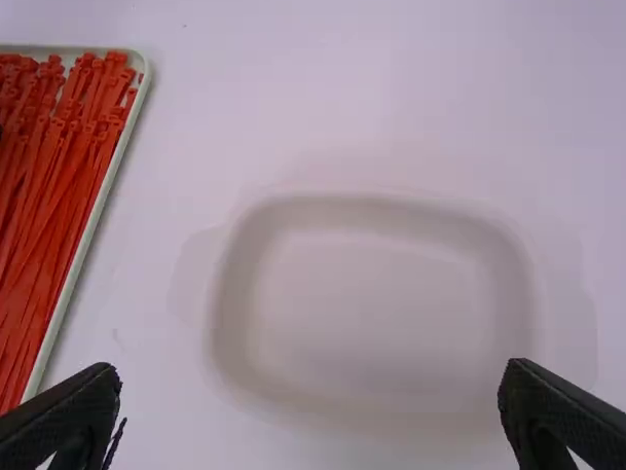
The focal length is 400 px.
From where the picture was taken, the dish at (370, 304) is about 26.4 cm away.
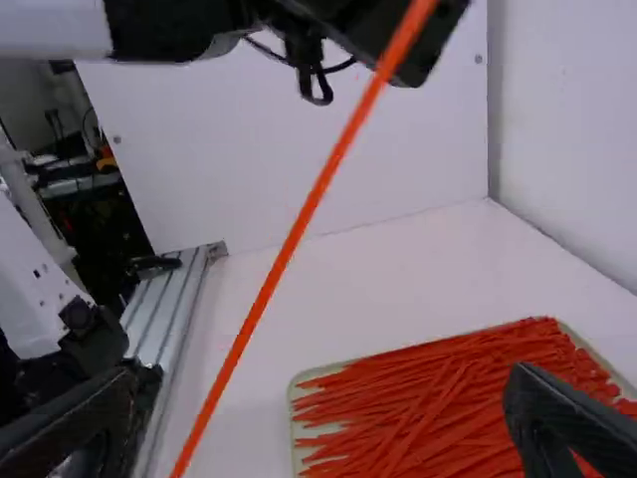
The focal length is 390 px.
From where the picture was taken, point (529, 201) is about 79.1 cm away.
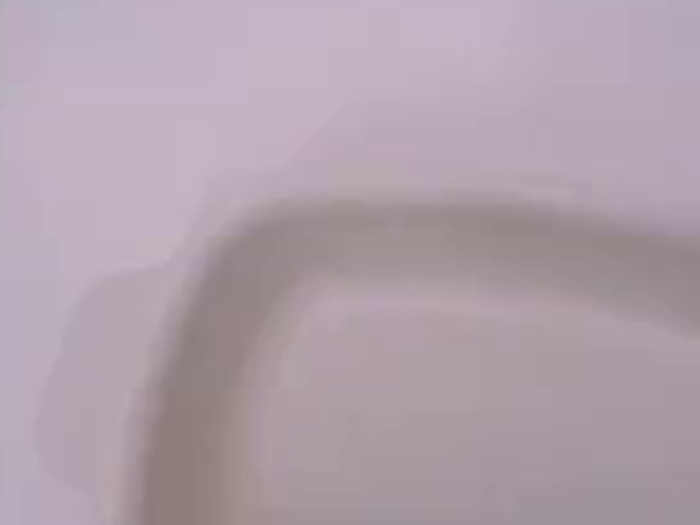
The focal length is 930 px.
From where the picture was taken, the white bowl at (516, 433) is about 26.0 cm away.
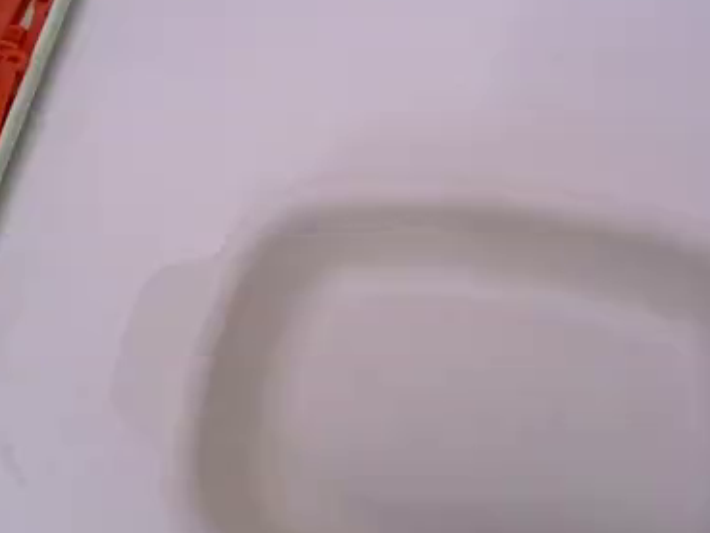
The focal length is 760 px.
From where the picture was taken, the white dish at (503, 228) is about 25.6 cm away.
